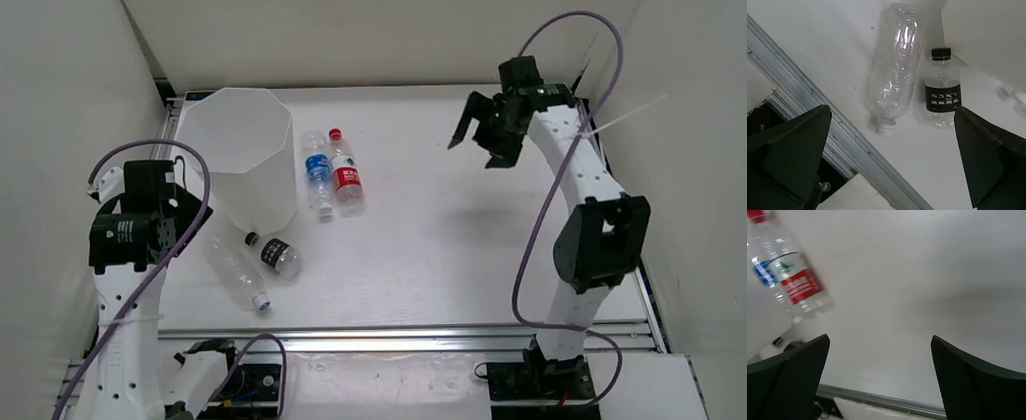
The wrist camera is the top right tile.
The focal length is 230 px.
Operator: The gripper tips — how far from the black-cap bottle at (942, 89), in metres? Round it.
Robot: 0.23 m from the fingertips.
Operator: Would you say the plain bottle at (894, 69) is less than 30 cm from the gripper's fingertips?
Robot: yep
